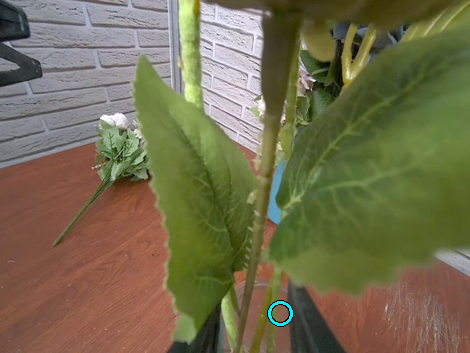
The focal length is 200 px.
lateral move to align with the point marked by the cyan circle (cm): 1.1 to the right
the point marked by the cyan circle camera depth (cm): 7.4
